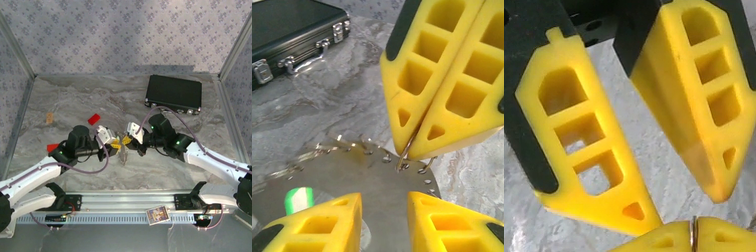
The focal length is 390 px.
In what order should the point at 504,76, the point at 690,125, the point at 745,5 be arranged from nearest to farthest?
the point at 504,76, the point at 690,125, the point at 745,5

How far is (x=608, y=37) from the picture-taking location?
15.5 centimetres

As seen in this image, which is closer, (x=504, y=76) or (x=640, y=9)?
(x=504, y=76)

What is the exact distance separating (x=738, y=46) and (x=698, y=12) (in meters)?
0.02

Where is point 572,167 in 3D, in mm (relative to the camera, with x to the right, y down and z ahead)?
(-14, 10, 102)

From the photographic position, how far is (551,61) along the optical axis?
0.10 m

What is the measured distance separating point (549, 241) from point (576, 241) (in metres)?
0.02

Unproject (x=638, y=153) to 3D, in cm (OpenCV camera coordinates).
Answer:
(0.8, 2.2, 32.5)

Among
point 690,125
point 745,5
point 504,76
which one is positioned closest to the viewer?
point 504,76

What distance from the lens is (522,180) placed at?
0.33m

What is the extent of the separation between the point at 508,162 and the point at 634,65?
0.22 meters

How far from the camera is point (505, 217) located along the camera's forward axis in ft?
1.02

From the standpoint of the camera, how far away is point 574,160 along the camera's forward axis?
0.10 meters

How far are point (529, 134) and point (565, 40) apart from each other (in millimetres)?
25

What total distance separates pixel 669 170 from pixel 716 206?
0.153 feet

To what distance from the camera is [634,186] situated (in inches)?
4.19

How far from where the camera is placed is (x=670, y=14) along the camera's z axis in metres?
0.11

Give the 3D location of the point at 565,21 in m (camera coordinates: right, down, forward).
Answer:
(-0.016, -0.027, 0.102)

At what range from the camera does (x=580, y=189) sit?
0.10 meters

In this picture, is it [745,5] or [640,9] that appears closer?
[640,9]

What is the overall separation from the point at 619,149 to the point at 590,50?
0.984 feet

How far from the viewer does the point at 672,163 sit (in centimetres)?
31.6

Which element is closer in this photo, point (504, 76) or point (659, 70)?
point (504, 76)
